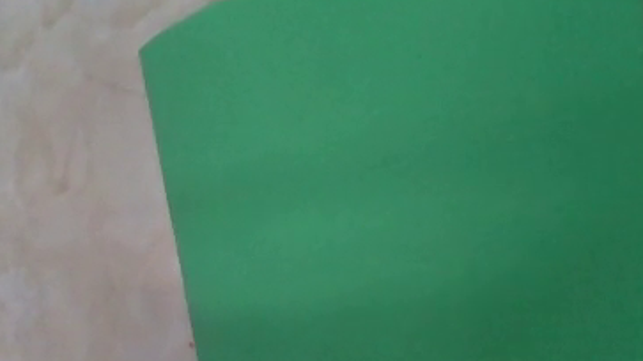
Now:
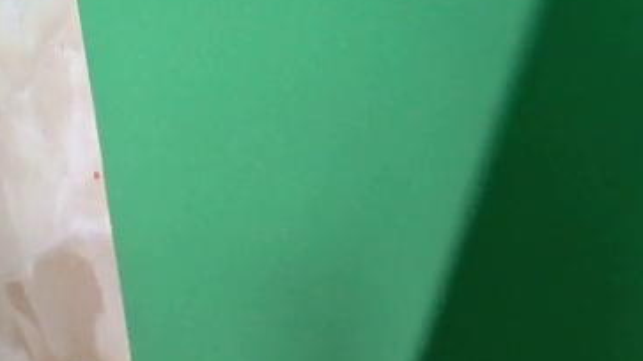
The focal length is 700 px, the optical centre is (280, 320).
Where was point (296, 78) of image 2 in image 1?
[338, 301]
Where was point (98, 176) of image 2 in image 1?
[191, 345]
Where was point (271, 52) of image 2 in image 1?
[321, 281]
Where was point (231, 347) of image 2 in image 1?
out of view
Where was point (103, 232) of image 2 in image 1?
out of view
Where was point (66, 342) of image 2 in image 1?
out of view
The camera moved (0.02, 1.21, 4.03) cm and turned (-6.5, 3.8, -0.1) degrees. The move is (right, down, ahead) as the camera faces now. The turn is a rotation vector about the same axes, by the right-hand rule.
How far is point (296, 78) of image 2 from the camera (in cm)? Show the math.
Same point in image 1: (338, 301)
Lens distortion: small
Corrected for the turn = (338, 301) rotated by (6.5, -3.8, 0.1) degrees = (292, 221)
Disparity in y = 221 - 78 = 143 px
Pixels from centre = 221 - 320 = -99 px
Depth = (focal length × move down - pixels from centre × move ahead) / disparity = (700 × 1.21 - (-99) × 4.03) / 143 = (847 - (-398.97)) / 143 = 1245.97 / 143 = 8.7 cm
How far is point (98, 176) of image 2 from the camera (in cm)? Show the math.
Same point in image 1: (191, 345)
Lens distortion: small
Corrected for the turn = (191, 345) rotated by (6.5, -3.8, 0.1) degrees = (143, 265)
Disparity in y = 265 - 176 = 89 px
Pixels from centre = 265 - 320 = -55 px
Depth = (focal length × move down - pixels from centre × move ahead) / disparity = (700 × 1.21 - (-55) × 4.03) / 89 = (847 - (-221.65)) / 89 = 1068.65 / 89 = 12.0 cm
